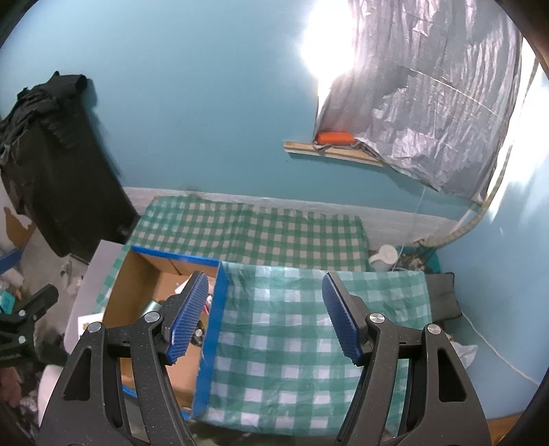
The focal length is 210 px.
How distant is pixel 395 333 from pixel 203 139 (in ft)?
2.977

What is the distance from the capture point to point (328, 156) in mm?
796

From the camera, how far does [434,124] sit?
564 millimetres

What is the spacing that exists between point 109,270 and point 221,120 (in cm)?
65.6

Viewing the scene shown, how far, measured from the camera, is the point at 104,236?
1010 mm

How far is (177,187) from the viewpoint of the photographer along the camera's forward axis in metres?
1.074

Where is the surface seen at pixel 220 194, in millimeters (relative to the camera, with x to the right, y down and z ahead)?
(-233, -142, 1066)

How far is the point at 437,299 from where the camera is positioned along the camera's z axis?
79.9cm

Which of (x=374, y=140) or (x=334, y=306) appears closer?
(x=334, y=306)

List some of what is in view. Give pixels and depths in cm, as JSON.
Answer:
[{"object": "checked cloth", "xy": [292, 343], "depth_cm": 38.8}]

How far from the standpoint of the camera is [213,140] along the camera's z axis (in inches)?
32.30

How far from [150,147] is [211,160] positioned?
32.7 cm

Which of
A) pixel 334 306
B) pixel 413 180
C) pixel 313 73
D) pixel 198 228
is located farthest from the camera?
pixel 198 228

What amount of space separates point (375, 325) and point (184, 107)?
0.883 meters

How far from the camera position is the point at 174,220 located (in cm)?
103.6

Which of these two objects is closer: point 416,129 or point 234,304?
point 234,304

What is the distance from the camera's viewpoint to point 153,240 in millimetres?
962

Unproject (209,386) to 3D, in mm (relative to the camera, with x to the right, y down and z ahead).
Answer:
(-112, 325, 316)
